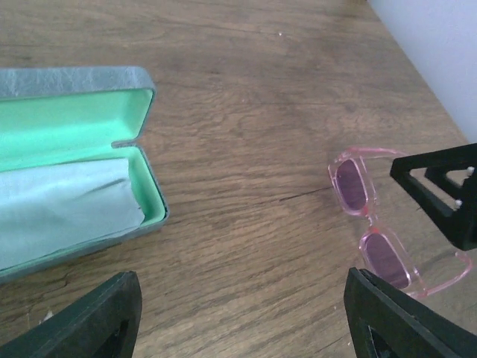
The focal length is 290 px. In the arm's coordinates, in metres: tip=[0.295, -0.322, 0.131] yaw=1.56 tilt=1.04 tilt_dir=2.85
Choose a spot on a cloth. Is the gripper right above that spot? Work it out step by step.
Cloth: at (60, 206)
Spot straight below the gripper: (166, 322)
Gap right in the picture ≈ -0.080 m
Gap up in the picture ≈ 0.066 m
Picture right, in the arm's axes = (cos(yaw), sin(yaw)) = (cos(1.56), sin(1.56)) = (0.011, 1.000)
Picture up, in the arm's axes = (-sin(yaw), cos(yaw)) = (-1.000, 0.011)
Move = gap right × picture right + gap up × picture up = -0.080 × (0.011, 1.000) + 0.066 × (-1.000, 0.011) = (-0.067, -0.079) m
New position = tip + move = (0.295, -0.322) + (-0.067, -0.079) = (0.228, -0.401) m
Length of the move = √((-0.067)² + (-0.079)²) = 0.104 m
Lined up (within 0.02 m)? 0.104 ≥ 0.02, so no
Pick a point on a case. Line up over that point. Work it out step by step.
Case: at (65, 115)
Spot straight below the gripper: (166, 322)
Gap right in the picture ≈ -0.086 m
Gap up in the picture ≈ 0.110 m
Picture right, in the arm's axes = (cos(yaw), sin(yaw)) = (cos(1.56), sin(1.56)) = (0.011, 1.000)
Picture up, in the arm's axes = (-sin(yaw), cos(yaw)) = (-1.000, 0.011)
Move = gap right × picture right + gap up × picture up = -0.086 × (0.011, 1.000) + 0.110 × (-1.000, 0.011) = (-0.111, -0.085) m
New position = tip + move = (0.295, -0.322) + (-0.111, -0.085) = (0.184, -0.407) m
Length of the move = √((-0.111)² + (-0.085)²) = 0.140 m
Lined up already (within 0.02 m)? 0.140 ≥ 0.02, so no
